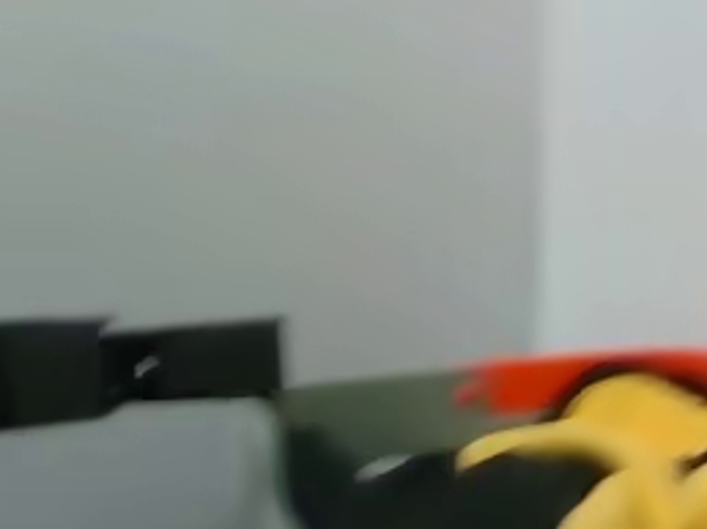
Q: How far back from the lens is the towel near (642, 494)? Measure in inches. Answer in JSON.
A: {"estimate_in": 21.2}
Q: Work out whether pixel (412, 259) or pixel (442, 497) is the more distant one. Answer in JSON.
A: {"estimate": "pixel (412, 259)"}
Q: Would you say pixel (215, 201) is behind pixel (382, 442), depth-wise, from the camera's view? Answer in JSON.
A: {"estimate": true}
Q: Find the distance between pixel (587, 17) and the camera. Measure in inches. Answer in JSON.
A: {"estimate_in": 33.6}
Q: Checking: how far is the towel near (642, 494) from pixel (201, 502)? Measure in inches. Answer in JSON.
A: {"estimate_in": 13.0}
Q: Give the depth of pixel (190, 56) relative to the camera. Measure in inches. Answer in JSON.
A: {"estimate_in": 31.2}
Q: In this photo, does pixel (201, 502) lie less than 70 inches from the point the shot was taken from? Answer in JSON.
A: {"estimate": true}
